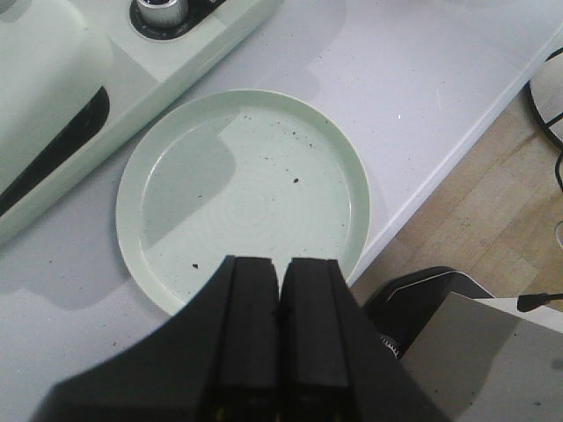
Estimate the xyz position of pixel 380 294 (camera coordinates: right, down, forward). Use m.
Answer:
(0.238, 0.250, 1.046)

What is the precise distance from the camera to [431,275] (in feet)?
3.33

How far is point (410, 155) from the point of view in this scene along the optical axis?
0.35m

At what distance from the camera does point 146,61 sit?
30.2 centimetres

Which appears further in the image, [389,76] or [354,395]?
[389,76]

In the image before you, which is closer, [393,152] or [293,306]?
[293,306]

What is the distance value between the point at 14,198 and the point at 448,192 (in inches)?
42.98

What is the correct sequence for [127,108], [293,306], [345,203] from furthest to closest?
[345,203] > [127,108] > [293,306]

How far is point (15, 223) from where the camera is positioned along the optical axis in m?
0.28

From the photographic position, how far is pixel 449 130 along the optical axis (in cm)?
35.4

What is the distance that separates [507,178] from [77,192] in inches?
45.21

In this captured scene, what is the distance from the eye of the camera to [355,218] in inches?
12.71

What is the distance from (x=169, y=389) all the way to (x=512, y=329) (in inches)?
27.55

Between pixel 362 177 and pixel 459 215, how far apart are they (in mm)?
930

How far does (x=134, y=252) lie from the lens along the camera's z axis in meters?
0.31

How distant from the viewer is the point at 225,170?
0.34 meters

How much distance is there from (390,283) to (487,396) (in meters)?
0.48

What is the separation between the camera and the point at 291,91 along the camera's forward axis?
0.36 m

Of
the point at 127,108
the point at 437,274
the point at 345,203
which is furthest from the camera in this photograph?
the point at 437,274

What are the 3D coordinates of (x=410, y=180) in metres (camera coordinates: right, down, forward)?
(0.101, -0.009, 0.341)

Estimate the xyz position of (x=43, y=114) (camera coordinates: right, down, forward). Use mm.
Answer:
(-130, -42, 237)

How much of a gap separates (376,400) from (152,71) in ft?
0.92

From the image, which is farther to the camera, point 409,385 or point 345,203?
point 345,203
